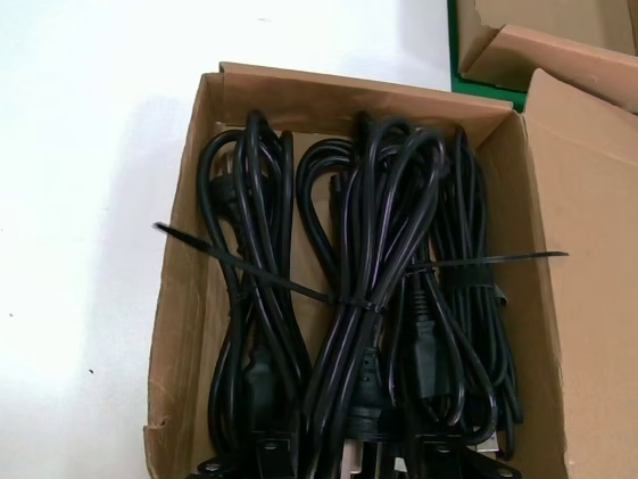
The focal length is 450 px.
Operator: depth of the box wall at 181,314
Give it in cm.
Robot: Approx. 22.3 cm
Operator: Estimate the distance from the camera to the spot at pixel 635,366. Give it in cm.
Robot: Approx. 25.2 cm
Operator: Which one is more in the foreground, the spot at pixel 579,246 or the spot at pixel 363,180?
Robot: The spot at pixel 363,180
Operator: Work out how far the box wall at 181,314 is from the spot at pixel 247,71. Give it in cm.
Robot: Approx. 13.4 cm
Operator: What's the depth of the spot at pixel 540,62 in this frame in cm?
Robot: Approx. 31.0 cm
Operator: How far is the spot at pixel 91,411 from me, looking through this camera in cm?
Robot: Approx. 23.3 cm
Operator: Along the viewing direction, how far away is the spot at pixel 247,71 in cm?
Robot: Approx. 24.4 cm
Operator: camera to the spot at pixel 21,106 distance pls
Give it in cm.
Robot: Approx. 27.3 cm
